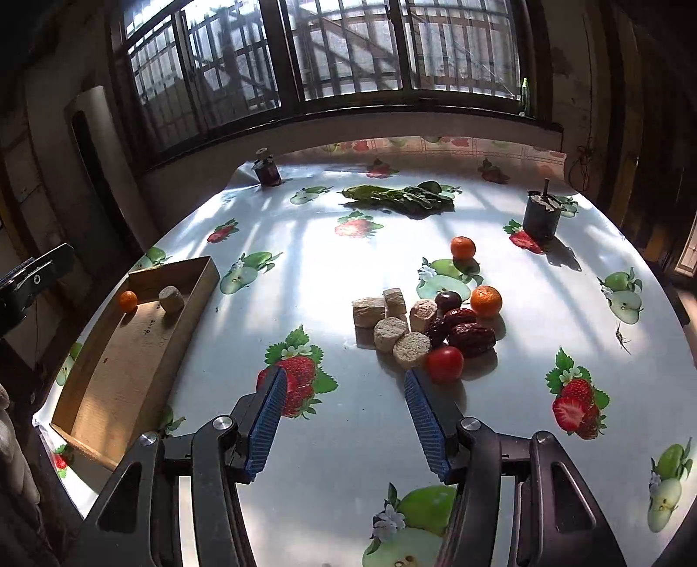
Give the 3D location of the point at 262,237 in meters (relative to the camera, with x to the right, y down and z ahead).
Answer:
(-0.132, -0.102, 0.412)

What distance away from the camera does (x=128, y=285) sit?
1.136ft

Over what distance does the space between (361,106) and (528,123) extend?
30.76 inches

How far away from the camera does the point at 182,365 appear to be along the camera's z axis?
0.817 ft

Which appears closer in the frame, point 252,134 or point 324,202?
point 324,202

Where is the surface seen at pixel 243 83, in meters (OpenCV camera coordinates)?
(-0.570, -1.228, 1.056)

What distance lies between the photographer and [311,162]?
63.0 centimetres

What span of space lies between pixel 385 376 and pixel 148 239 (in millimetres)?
2051

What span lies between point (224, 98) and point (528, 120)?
163.7 cm

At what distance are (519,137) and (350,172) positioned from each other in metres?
0.93

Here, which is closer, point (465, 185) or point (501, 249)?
point (501, 249)

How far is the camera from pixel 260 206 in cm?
51.3

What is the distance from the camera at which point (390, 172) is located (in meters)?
0.55

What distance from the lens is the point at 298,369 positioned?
0.23m

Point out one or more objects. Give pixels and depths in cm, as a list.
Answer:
- red tomato (444, 362): 18.5 cm
- cardboard tray (205, 279): 30.9 cm
- dark pot (540, 216): 28.8 cm
- beige puck (171, 299): 29.4 cm
- table (331, 271): 32.0 cm
- dark plum (449, 301): 23.5 cm

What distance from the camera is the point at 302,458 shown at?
0.17 m

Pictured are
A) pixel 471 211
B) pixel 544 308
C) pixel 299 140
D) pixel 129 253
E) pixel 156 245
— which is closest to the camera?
pixel 544 308

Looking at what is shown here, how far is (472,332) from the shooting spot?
0.20m
